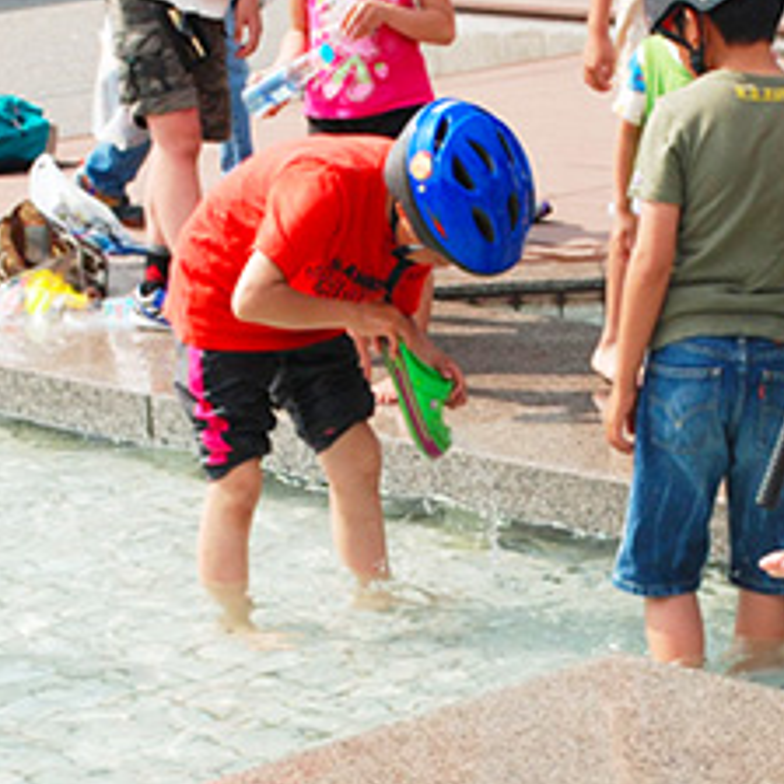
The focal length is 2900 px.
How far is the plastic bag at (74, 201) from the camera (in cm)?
871.9
